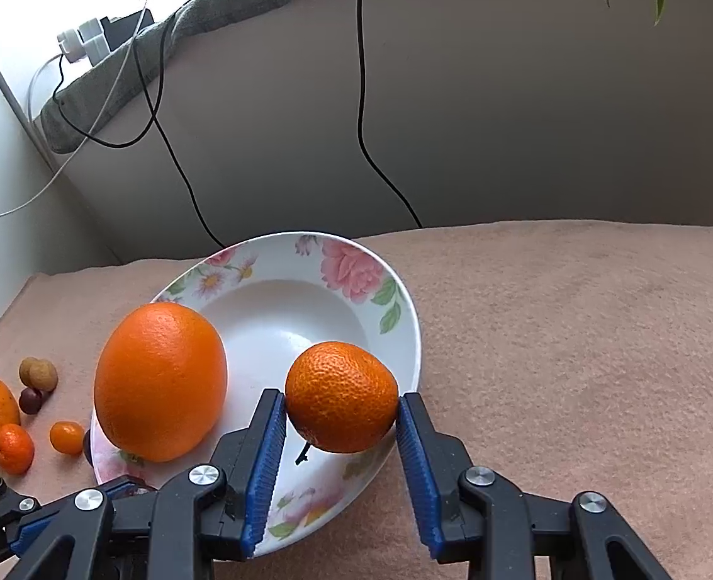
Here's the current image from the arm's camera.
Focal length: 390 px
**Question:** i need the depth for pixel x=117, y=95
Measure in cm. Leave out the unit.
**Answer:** 33.3

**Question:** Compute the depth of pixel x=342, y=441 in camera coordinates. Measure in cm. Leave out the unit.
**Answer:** 10.9

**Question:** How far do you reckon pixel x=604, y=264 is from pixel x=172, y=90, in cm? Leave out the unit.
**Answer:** 40.1

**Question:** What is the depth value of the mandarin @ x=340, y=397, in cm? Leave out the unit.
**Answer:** 10.7

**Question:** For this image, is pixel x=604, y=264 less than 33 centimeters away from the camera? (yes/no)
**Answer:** Yes.

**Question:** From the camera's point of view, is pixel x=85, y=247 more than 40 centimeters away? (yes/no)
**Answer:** Yes.

